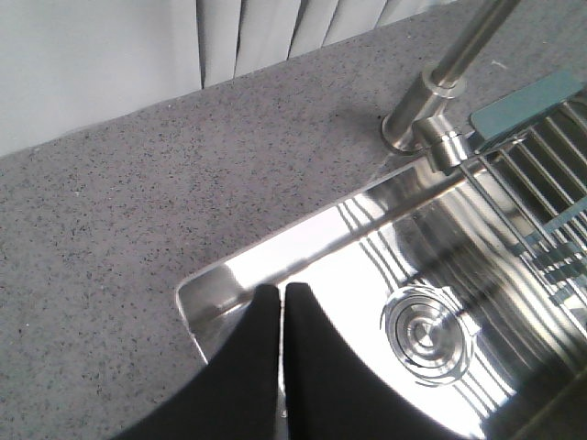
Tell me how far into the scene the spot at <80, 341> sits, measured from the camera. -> 364 mm, roughly.
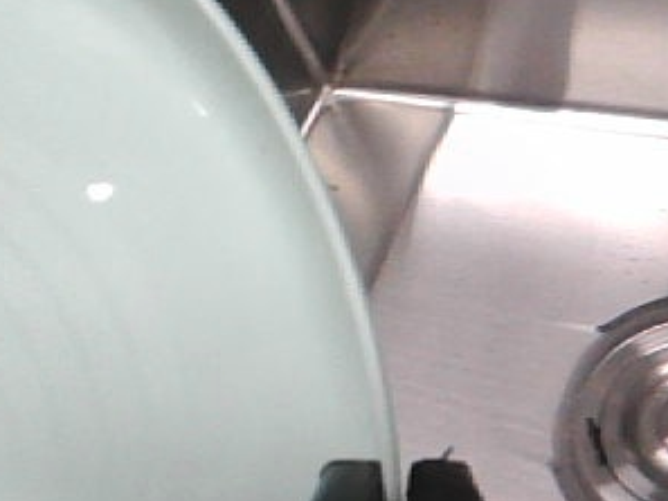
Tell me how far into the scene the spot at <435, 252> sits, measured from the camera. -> 616 mm, roughly.
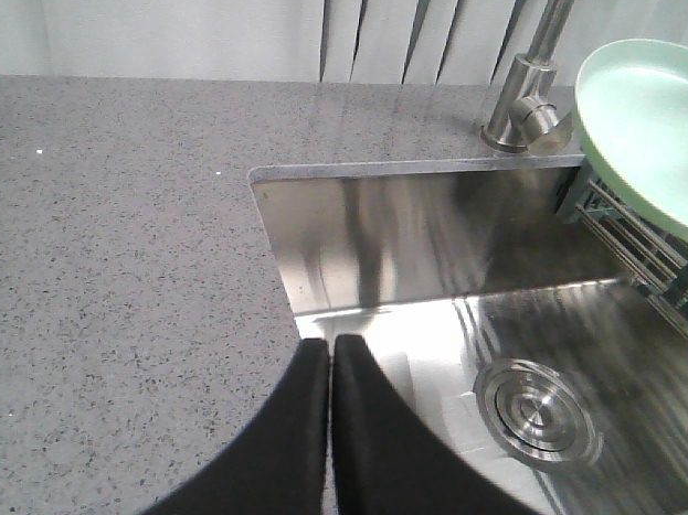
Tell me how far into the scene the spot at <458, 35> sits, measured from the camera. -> 668 mm, roughly.
